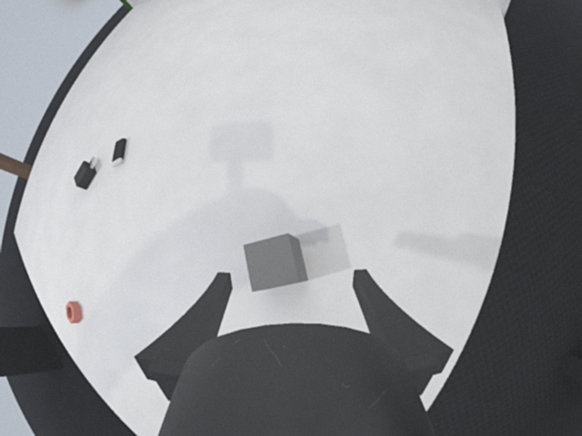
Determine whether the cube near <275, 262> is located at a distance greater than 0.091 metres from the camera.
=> Yep
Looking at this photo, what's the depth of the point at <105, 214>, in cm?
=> 30.3 centimetres
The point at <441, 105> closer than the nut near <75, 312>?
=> Yep
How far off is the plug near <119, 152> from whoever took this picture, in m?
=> 0.307 metres
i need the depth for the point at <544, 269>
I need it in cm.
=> 62.3 centimetres
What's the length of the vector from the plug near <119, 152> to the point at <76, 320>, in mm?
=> 276 millimetres
